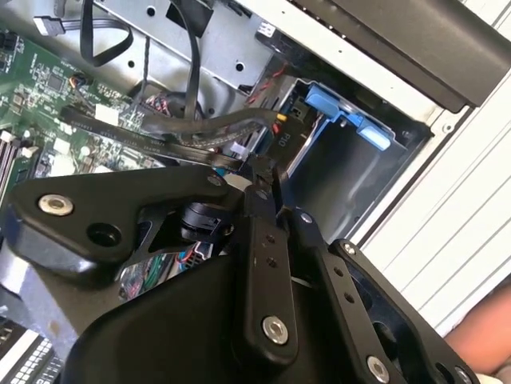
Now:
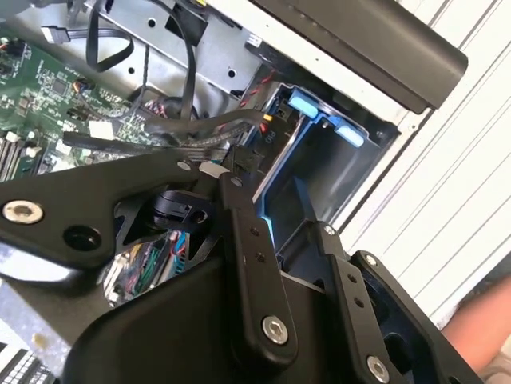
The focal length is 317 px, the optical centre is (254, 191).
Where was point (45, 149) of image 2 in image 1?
[42, 148]
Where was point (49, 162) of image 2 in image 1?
[46, 162]
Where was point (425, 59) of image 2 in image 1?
[466, 49]
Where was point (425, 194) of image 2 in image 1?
[444, 192]
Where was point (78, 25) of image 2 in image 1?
[71, 14]
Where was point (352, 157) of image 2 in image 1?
[373, 158]
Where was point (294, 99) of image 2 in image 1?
[312, 97]
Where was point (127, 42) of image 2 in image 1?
[126, 33]
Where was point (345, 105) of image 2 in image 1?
[369, 102]
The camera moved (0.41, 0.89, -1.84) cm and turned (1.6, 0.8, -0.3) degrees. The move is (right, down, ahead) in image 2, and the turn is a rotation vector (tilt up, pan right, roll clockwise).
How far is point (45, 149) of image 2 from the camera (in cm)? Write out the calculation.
Match in image 1: (42, 148)
Lens distortion: small
With the camera's turn undone = (42, 148) rotated by (-1.6, -0.8, 0.3) degrees = (36, 155)
Disparity in x = 36 - 45 = -9 px, too small to triangulate
Depth ≈ 31.3 cm
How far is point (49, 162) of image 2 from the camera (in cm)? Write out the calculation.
Match in image 1: (46, 162)
Lens distortion: small
With the camera's turn undone = (46, 162) rotated by (-1.6, -0.8, 0.3) degrees = (40, 170)
Disparity in x = 40 - 49 = -9 px, too small to triangulate
Depth ≈ 31.8 cm
